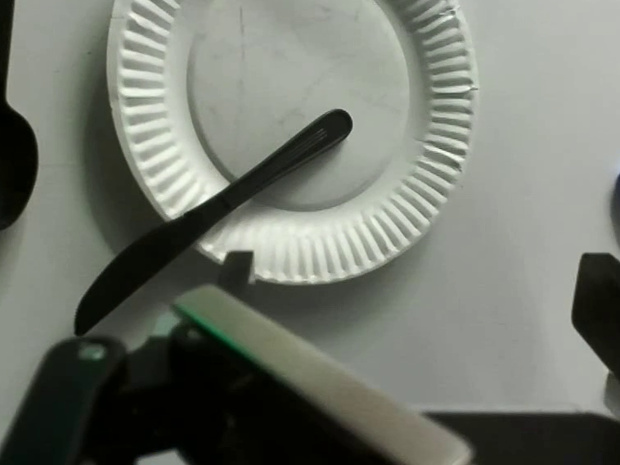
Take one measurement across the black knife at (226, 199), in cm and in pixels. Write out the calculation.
Physical size ≈ 17.8 cm
Opposite edges: (75, 313), (345, 111)
Size in pixels = sqrt((345 - 75)^2 + (313 - 111)^2) = 337 px
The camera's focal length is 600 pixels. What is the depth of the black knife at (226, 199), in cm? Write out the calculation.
Depth = focal length * physical size / size in pixels = 600 * 17.8 / 337 = 31.7 cm
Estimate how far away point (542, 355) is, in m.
0.425
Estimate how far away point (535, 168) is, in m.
0.413
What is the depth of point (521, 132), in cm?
40.6
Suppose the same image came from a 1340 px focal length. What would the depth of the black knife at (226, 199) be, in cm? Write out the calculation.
Depth = focal length * physical size / size in pixels = 1340 * 17.8 / 337 = 70.8 cm
